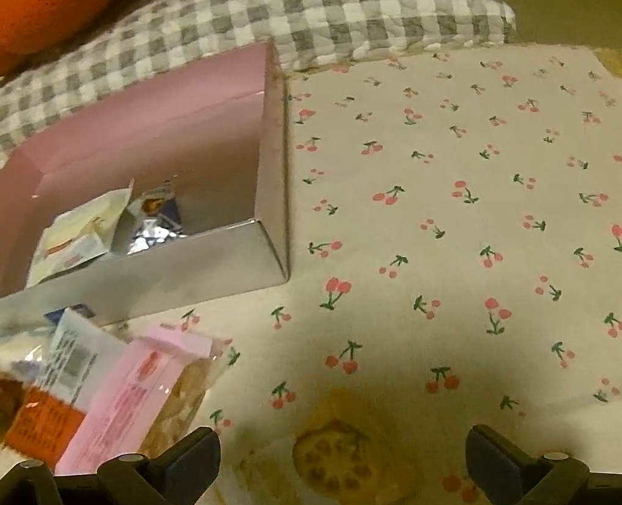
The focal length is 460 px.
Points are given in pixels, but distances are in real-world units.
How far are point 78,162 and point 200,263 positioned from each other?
247 millimetres

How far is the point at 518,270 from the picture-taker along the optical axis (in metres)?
0.199

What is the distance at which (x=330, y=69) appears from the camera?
0.355m

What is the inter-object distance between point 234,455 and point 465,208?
16.6cm

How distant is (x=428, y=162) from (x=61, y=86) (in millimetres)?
347

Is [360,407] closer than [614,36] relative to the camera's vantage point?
Yes

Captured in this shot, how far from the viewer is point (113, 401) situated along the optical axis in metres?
0.173

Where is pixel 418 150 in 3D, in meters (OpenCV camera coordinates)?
(0.064, -0.063, 0.268)

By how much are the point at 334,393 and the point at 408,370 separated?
1.27 inches

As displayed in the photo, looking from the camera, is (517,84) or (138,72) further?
(138,72)

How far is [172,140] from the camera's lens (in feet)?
1.126

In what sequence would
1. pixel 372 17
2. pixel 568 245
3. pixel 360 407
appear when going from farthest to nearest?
pixel 372 17
pixel 568 245
pixel 360 407

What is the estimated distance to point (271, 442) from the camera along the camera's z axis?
176mm

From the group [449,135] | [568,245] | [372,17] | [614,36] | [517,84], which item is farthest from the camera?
[614,36]

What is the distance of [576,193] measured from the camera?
221 millimetres

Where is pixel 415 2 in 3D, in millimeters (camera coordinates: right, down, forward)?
(82, -214, 337)

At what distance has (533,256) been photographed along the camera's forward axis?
0.202 m

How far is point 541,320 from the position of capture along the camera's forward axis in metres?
0.180

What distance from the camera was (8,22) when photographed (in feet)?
1.084

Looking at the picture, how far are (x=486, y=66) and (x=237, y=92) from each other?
19.4 centimetres

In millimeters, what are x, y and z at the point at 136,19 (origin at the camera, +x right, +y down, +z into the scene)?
(-173, -235, 389)

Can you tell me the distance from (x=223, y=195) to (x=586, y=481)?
0.252 metres

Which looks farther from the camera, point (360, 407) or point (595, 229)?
point (595, 229)
